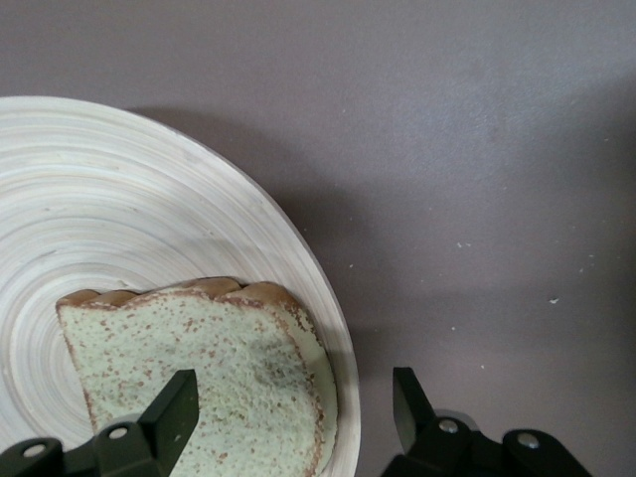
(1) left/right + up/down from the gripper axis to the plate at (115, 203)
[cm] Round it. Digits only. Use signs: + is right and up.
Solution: (-10, 7)
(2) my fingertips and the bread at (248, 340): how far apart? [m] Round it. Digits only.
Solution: 0.03
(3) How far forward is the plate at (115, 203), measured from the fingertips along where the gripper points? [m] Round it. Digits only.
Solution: 0.05
